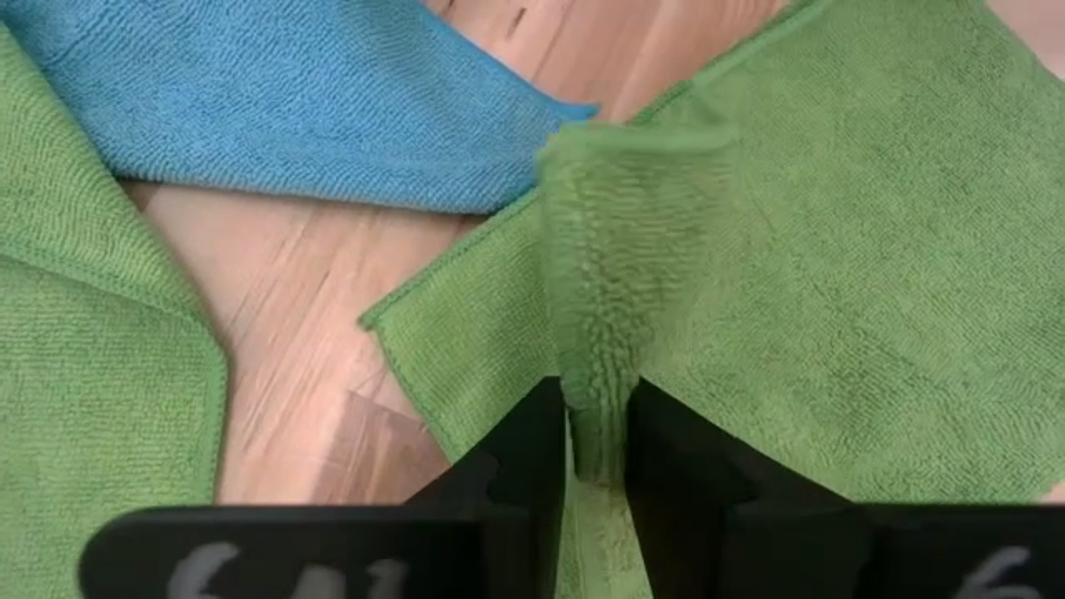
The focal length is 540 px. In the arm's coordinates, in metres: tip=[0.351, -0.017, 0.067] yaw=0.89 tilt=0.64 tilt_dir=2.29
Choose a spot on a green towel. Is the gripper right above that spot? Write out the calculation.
Green towel: pixel (112, 360)
Where the gripper would land: (541, 422)
Gap right in the image ≈ -0.135 m
Gap up in the image ≈ 0.017 m
Image right, in the arm's axes = (cos(yaw), sin(yaw)) = (cos(0.89), sin(0.89)) = (0.629, 0.777)
Image up, in the arm's axes = (-sin(yaw), cos(yaw)) = (-0.777, 0.629)
Move = gap right · image right + gap up · image up = -0.135 · (0.629, 0.777) + 0.017 · (-0.777, 0.629) = (-0.098, -0.094) m
Target = tip + move = (0.351, -0.017) + (-0.098, -0.094) = (0.253, -0.111) m
Distance to move = √((-0.098)² + (-0.094)²) = 0.136 m
Lined up (within 0.02 m)? 0.136 ≥ 0.02, so no
